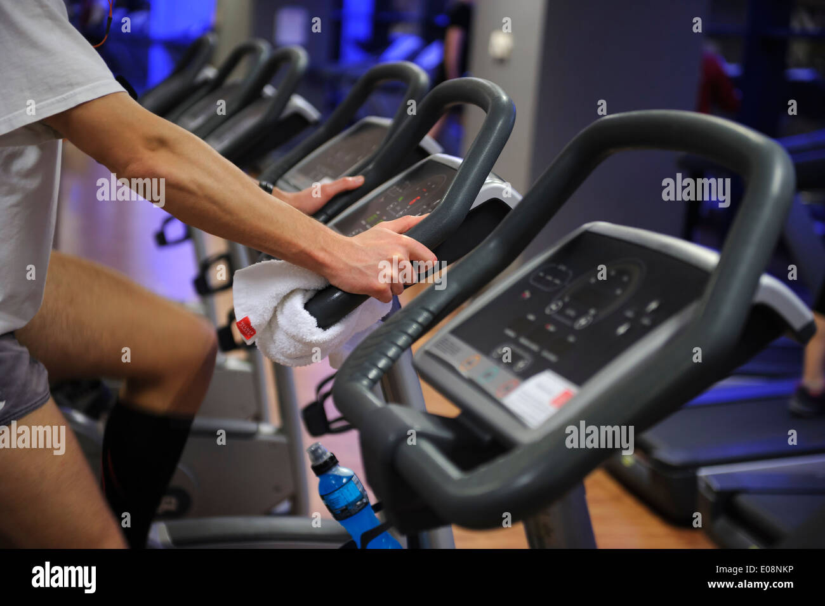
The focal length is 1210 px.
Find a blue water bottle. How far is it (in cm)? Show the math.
Pixel: (346, 498)
Edges: (310, 446), (382, 548)
Size in the image = sqrt((382 - 310)^2 + (548 - 446)^2) = 125 px
True size: about 17.0 cm
Depth = focal length * true size / size in the image = 1210 * 17.0 / 125 = 164.6 cm
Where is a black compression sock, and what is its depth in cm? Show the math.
Pixel: (140, 464)
Edges: (129, 543), (148, 413)
Size in the image = sqrt((148 - 129)^2 + (543 - 413)^2) = 131 px
True size: about 23.7 cm
Depth = focal length * true size / size in the image = 1210 * 23.7 / 131 = 218.9 cm
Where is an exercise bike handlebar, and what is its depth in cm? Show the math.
Pixel: (634, 388)
Edges: (406, 480), (775, 143)
Size in the image = sqrt((775 - 406)^2 + (480 - 143)^2) = 500 px
True size: about 51.5 cm
Depth = focal length * true size / size in the image = 1210 * 51.5 / 500 = 124.6 cm
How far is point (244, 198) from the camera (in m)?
1.569
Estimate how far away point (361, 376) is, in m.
1.406
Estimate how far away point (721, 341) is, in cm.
119.7
